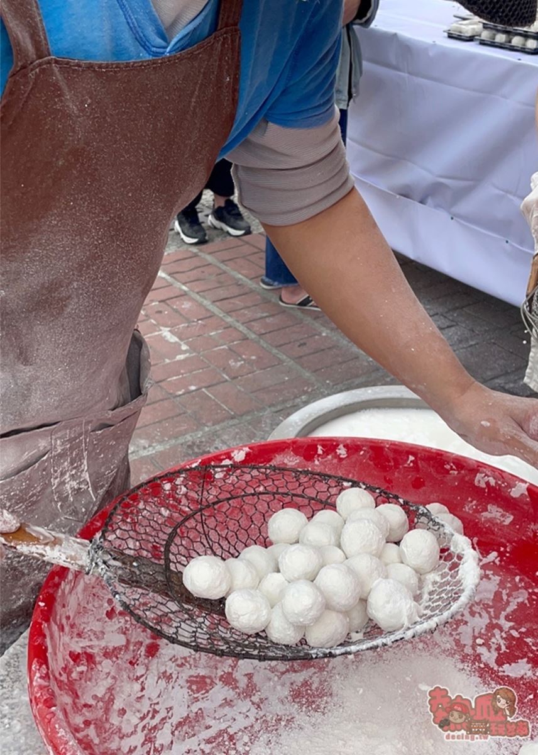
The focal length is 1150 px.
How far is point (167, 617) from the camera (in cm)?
98.2
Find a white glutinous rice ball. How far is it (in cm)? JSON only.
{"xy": [391, 605], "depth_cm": 97.5}
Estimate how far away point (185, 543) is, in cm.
112.3
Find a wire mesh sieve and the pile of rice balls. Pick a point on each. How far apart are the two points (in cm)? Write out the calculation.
Wire mesh sieve: pixel (225, 533), depth ≈ 114.2 cm
Pile of rice balls: pixel (323, 571), depth ≈ 101.6 cm
Difference in the image plane ≈ 9.3 cm
Depth difference = 114.2 − 101.6 = 12.6 cm
Total distance = √(difference in the image plane² + depth difference²) = √(9.3² + 12.6²) = 15.7 cm
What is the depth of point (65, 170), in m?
0.866
